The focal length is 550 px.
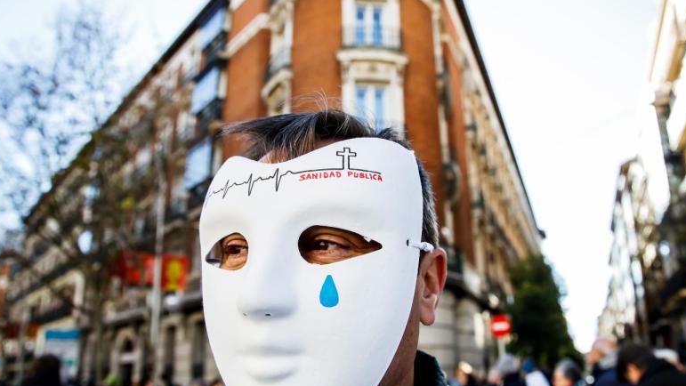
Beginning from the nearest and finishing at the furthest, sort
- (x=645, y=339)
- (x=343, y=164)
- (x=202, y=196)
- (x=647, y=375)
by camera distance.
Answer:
(x=343, y=164)
(x=647, y=375)
(x=202, y=196)
(x=645, y=339)

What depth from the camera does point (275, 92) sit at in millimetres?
19137

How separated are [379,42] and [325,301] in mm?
17403

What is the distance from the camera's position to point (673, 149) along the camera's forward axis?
25468 millimetres

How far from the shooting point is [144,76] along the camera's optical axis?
15.1 meters

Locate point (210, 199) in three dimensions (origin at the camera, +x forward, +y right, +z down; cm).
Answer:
(167, -40, 2)

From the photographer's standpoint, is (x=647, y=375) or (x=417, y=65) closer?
(x=647, y=375)

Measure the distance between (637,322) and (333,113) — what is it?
57.8m

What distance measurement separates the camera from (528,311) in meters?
21.0

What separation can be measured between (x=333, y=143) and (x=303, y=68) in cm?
1692

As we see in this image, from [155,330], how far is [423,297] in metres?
16.5

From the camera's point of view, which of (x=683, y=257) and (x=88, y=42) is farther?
(x=683, y=257)

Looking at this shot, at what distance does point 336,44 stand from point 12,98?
9161mm

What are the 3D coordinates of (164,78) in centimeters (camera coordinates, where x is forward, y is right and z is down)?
(1671, -535, -344)

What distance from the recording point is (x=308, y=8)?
1870 centimetres

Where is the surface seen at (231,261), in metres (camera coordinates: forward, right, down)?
(1.62, -0.32, 0.20)

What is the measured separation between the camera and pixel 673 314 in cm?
3129

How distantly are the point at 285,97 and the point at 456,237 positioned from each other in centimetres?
769

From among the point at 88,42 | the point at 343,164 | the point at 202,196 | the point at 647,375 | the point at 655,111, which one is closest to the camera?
the point at 343,164

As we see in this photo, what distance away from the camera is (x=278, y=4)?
19.9 m

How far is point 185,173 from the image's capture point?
23.8 meters

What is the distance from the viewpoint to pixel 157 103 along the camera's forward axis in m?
15.5

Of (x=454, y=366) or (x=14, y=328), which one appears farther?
(x=14, y=328)
